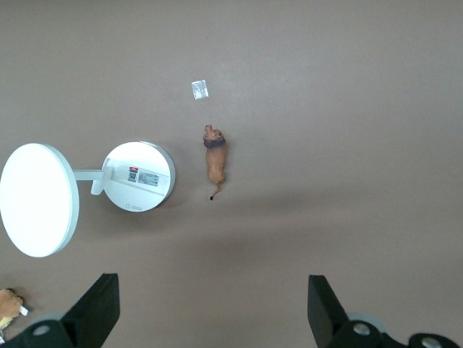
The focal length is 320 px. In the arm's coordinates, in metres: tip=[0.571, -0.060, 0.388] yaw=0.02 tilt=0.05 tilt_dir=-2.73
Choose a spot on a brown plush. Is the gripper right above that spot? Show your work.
Brown plush: at (212, 139)
Going straight down, the gripper lands at: (240, 171)
Offset right in the image ≈ -0.037 m
Offset up in the image ≈ 0.059 m
Image right, in the arm's axes = (cos(yaw), sin(yaw)) = (cos(0.02), sin(0.02)) = (1.000, 0.020)
Image up, in the arm's axes = (-sin(yaw), cos(yaw)) = (-0.020, 1.000)
Move = offset right × image right + offset up × image up = -0.037 × (1.000, 0.020) + 0.059 × (-0.020, 1.000) = (-0.038, 0.058) m
New position = tip + move = (0.571, -0.060) + (-0.038, 0.058) = (0.533, -0.002) m
Length of the move = √((-0.038)² + 0.058²) = 0.069 m
Lined up (within 0.02 m)? 0.069 ≥ 0.02, so no
